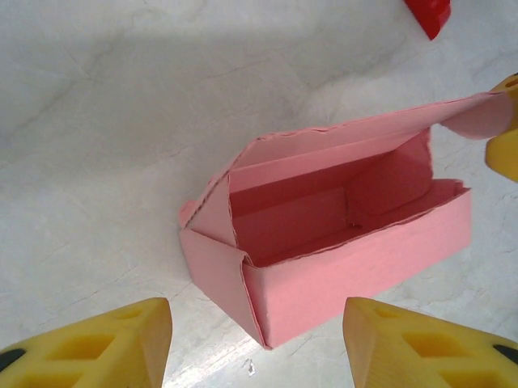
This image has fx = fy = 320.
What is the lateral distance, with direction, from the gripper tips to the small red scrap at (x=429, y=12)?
Right: 7.4 inches

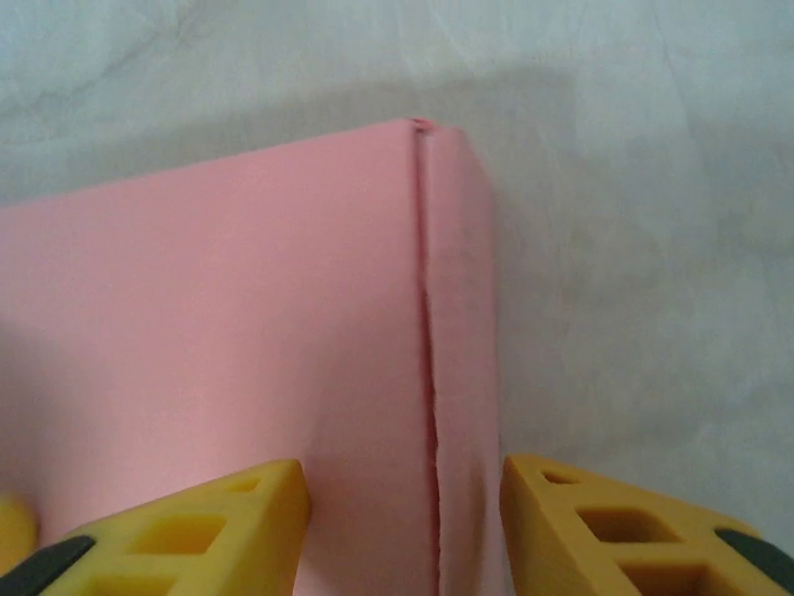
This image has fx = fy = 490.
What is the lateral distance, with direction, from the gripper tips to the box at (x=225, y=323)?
Left: 1.4 inches

